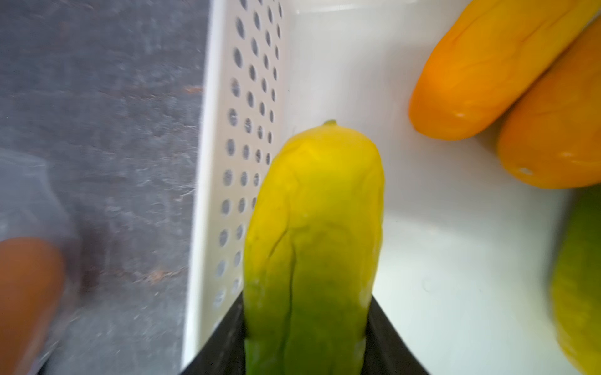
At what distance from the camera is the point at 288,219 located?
6.6 centimetres

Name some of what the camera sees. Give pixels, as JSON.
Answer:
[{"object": "mango", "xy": [312, 227]}]

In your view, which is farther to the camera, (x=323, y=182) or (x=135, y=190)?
(x=135, y=190)

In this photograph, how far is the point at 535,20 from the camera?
0.10 metres

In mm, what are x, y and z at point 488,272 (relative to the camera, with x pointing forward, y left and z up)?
(136, -121, -54)

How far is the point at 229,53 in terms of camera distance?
10.7cm

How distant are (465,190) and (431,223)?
0.03m

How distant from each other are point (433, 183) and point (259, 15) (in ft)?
0.50

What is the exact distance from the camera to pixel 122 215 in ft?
0.69

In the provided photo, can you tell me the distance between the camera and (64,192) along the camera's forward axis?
230 millimetres

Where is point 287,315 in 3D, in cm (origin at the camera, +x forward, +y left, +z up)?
(6.6, 0.5, -3.9)

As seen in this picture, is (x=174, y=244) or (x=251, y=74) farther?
(x=174, y=244)

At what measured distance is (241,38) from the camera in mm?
114

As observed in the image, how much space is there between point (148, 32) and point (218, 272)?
0.23 metres

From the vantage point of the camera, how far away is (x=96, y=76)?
0.22 meters

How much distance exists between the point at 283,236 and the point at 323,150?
0.03 m

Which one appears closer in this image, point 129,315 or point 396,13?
point 396,13

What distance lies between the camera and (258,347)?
2.72 inches
